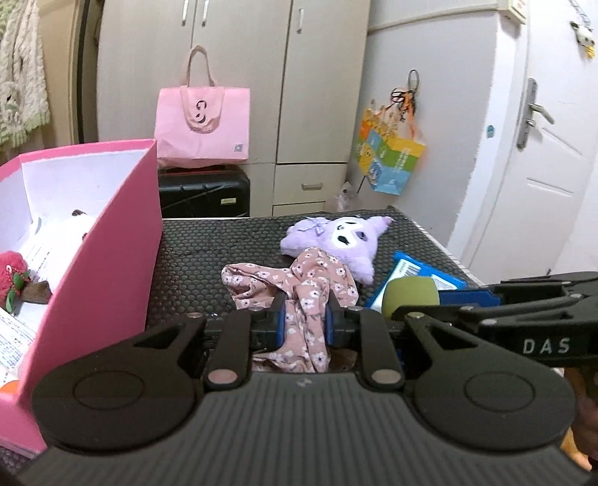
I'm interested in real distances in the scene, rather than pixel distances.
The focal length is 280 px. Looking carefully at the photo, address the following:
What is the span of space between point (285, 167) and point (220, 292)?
94.1 cm

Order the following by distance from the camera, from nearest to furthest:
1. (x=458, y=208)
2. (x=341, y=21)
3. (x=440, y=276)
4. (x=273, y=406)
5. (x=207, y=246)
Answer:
(x=273, y=406)
(x=440, y=276)
(x=207, y=246)
(x=458, y=208)
(x=341, y=21)

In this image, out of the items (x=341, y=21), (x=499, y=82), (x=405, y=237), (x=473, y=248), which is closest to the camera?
(x=405, y=237)

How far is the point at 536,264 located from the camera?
937mm

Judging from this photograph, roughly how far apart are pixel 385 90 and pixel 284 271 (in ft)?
3.33

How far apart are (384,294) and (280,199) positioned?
41.02 inches

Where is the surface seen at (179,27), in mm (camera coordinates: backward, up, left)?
(-691, 690, 415)

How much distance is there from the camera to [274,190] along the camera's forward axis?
1.16m

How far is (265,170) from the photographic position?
1096mm

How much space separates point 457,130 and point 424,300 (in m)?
0.68

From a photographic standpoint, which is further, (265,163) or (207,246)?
(265,163)

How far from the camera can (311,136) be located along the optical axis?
1.10 metres

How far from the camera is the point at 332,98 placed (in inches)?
41.10

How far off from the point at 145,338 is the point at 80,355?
39 mm

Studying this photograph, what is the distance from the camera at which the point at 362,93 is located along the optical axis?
1.09 meters

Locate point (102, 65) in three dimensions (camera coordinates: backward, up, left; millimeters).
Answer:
(-643, 564, 682)

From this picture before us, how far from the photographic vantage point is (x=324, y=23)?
2.830 feet

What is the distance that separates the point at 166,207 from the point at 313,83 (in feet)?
2.32

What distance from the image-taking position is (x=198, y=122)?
0.80 m

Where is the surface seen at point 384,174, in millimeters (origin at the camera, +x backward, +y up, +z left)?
(-819, 174, -249)

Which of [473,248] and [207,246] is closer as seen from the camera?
[207,246]

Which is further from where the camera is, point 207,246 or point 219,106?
point 219,106

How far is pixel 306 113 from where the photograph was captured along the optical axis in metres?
1.04
